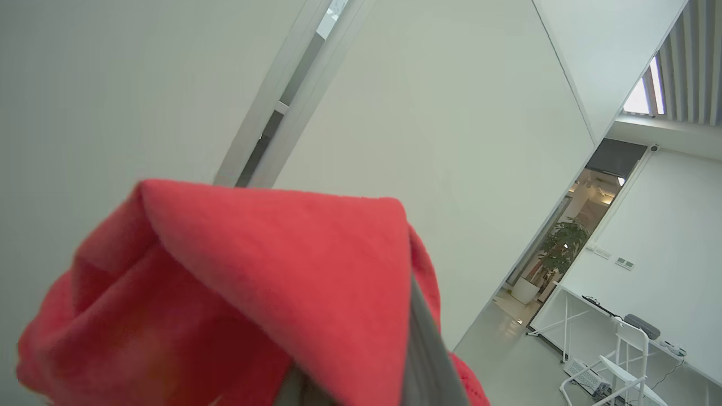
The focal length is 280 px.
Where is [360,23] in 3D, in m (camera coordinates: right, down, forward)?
(0.000, -0.291, 0.446)

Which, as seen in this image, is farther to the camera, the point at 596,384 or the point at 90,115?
the point at 596,384

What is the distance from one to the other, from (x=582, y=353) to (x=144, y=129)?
155.30 inches

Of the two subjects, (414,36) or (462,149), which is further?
(462,149)

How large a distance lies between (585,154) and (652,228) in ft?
8.81

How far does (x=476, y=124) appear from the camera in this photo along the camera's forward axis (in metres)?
0.68

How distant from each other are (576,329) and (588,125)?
9.775 ft

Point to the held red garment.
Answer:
[254,271]

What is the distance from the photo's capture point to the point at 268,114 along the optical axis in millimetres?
450

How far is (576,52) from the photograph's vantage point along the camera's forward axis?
0.74m

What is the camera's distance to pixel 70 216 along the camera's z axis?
14.59 inches

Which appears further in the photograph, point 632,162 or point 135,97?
point 632,162

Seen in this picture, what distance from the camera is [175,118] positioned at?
0.39 metres

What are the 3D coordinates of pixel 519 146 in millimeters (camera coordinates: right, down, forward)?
(460, -160, 795)

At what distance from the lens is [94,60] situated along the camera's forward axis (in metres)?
0.32

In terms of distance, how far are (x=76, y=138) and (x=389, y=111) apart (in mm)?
481

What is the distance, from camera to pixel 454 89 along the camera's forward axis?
597 mm

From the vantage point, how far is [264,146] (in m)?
0.47
